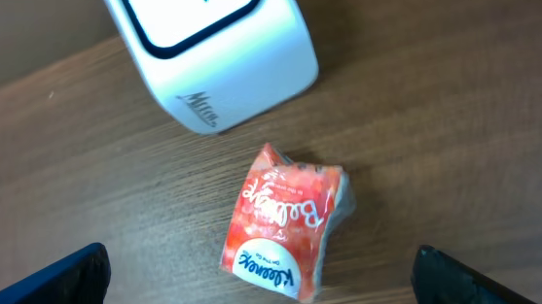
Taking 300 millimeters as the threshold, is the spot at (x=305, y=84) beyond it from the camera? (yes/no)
No

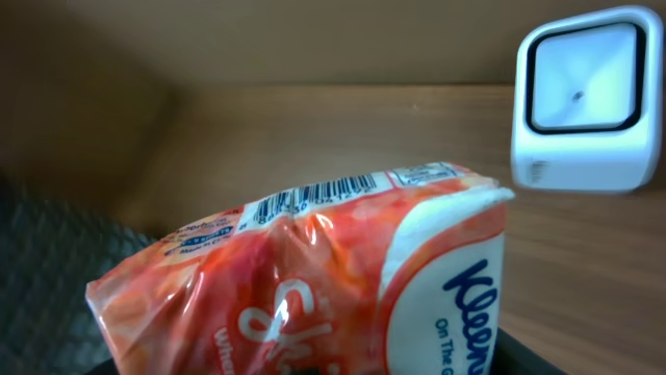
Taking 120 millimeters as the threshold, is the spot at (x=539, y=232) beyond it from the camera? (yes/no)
Yes

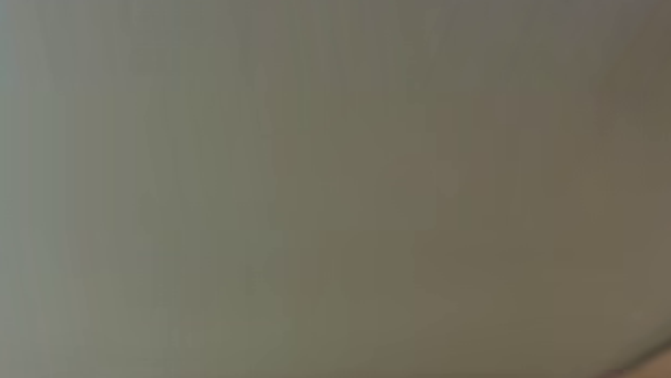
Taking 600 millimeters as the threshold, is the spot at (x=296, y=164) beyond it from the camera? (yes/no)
No

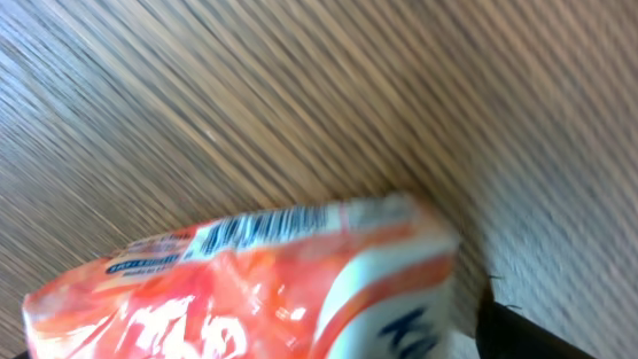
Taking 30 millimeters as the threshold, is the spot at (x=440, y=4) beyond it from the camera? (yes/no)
Yes

